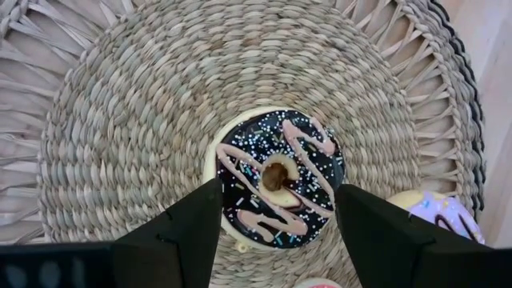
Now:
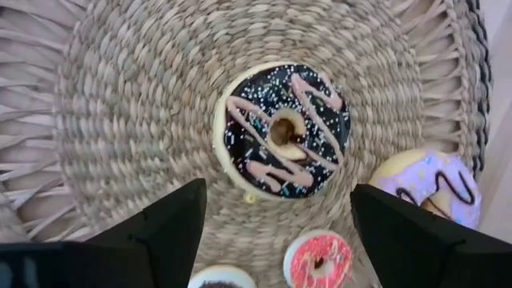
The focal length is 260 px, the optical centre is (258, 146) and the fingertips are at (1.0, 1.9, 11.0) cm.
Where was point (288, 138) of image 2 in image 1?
[281, 183]
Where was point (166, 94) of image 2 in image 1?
[156, 139]
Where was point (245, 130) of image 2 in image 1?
[236, 178]
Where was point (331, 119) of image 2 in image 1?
[324, 165]
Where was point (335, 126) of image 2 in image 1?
[329, 171]
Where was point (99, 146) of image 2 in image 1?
[85, 194]
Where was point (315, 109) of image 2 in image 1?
[308, 155]
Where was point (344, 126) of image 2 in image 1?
[338, 170]
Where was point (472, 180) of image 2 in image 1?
[473, 222]
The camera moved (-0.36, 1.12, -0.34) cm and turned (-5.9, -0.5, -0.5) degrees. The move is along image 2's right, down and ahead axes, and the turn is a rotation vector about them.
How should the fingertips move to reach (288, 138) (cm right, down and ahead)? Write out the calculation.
Same point in image 1: (281, 183)
Lens distortion: small
Without the rotation = (281, 183) rotated by (5.9, 0.5, 0.5) degrees = (283, 156)
Disparity in y = 156 − 138 = 18 px
Pixels from centre = 156 − 146 = 10 px
Depth = (focal length × move down − pixels from centre × move ahead) ÷ disparity = (260 × 1.12 − 10 × (-0.34)) ÷ 18 = (291.2 − (-3.4)) ÷ 18 = 294.6 ÷ 18 = 16.4 cm
Right of the camera = (x − centre x) × depth ÷ focal length = (288 − 258) × 16.4 ÷ 260 = 1.9 cm
Down from the camera = (y − centre y) × depth ÷ focal length = (138 − 146) × 16.4 ÷ 260 = -0.5 cm
From the fingertips = (right, down, depth) − fingertips = (1.9, -0.5, 16.4) − (1.0, 1.9, 11.0) = (0.9, -2.4, 5.4) cm
Would the fingertips close on that exact spot? no
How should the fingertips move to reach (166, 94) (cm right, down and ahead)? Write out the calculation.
Same point in image 1: (156, 139)
Lens distortion: small
Without the rotation = (156, 139) rotated by (5.9, 0.5, 0.5) degrees = (158, 111)
Disparity in y = 111 − 94 = 17 px
Pixels from centre = 111 − 146 = -35 px
Depth = (focal length × move down − pixels from centre × move ahead) ÷ disparity = (260 × 1.12 − (-35) × (-0.34)) ÷ 17 = (291.2 − 11.9) ÷ 17 = 279.3 ÷ 17 = 16.4 cm
Right of the camera = (x − centre x) × depth ÷ focal length = (166 − 258) × 16.4 ÷ 260 = -5.8 cm
Down from the camera = (y − centre y) × depth ÷ focal length = (94 − 146) × 16.4 ÷ 260 = -3.3 cm
From the fingertips = (right, down, depth) − fingertips = (-5.8, -3.3, 16.4) − (1.0, 1.9, 11.0) = (-6.8, -5.2, 5.4) cm
Would the fingertips close on that exact spot? no
